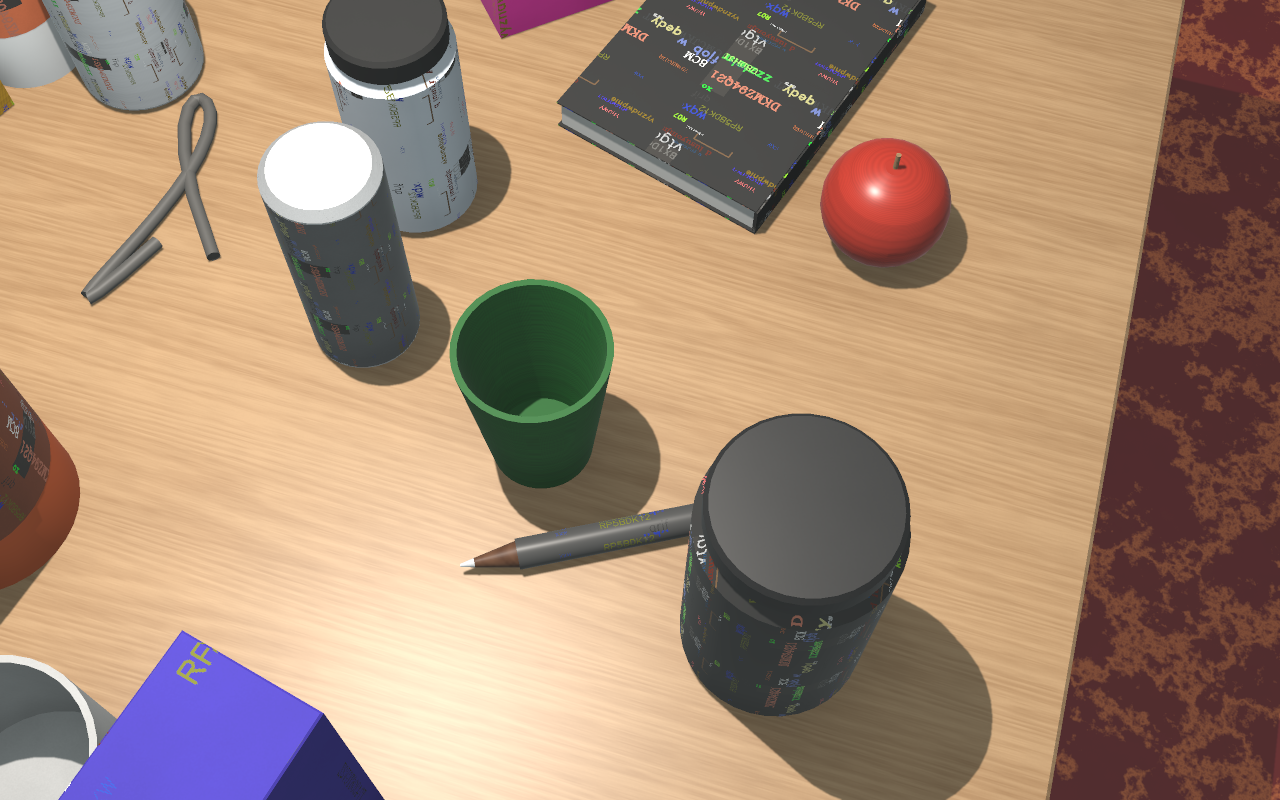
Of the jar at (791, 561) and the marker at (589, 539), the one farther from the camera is the marker.
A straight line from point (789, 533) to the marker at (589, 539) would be 16 centimetres long.
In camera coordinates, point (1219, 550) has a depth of 142 centimetres.
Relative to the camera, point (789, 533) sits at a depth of 52 centimetres.
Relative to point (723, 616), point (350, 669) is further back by 10 centimetres.
